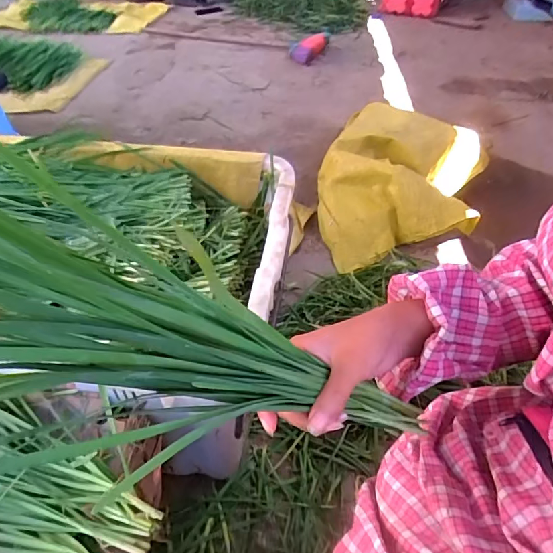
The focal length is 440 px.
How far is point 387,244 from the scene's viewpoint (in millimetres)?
1147

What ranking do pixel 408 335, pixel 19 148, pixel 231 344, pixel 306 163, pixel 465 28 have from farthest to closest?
pixel 465 28, pixel 306 163, pixel 19 148, pixel 408 335, pixel 231 344

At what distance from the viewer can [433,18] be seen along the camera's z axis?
2.402 m

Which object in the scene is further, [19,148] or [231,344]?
[19,148]

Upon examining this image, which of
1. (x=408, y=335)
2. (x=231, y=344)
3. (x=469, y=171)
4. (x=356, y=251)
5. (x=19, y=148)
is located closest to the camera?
(x=231, y=344)

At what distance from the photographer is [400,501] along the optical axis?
33.6 cm

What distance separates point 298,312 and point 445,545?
673 millimetres

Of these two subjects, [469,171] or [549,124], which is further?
[549,124]

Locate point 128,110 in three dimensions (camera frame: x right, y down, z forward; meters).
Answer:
(-0.560, -0.629, 1.686)

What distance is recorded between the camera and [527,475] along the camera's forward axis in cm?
29.2

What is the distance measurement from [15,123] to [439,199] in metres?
1.462

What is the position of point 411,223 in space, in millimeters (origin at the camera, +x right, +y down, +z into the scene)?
(337, -131, 1110)

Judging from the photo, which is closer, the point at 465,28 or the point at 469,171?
the point at 469,171

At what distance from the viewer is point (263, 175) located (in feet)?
2.576

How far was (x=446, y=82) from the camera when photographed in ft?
6.058

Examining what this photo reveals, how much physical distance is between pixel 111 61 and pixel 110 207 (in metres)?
1.607

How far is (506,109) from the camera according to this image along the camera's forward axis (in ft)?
5.710

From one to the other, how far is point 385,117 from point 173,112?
81.3 centimetres

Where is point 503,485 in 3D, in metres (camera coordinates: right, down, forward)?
(0.150, 0.138, 0.293)

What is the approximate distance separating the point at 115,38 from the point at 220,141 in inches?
40.77

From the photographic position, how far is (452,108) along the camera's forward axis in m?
1.730

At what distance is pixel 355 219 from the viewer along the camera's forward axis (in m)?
1.137

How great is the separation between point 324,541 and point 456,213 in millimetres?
824
